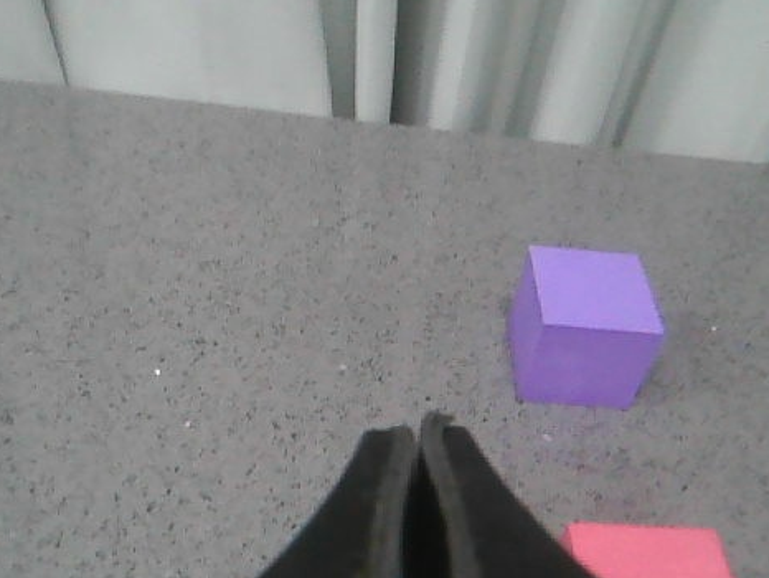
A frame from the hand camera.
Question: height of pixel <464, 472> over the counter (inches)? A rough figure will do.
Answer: 10 in

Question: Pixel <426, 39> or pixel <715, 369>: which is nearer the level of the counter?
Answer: pixel <715, 369>

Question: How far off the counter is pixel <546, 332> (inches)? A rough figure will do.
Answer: 2 in

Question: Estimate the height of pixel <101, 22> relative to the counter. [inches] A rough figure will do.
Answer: 2 in

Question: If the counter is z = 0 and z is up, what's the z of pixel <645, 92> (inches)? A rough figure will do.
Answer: 1 in

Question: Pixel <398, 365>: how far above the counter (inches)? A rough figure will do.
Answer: 0 in

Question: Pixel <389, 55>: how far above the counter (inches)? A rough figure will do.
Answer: 2 in

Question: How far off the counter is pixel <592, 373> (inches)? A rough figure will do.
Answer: 1 in

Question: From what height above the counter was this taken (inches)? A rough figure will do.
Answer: 13 in

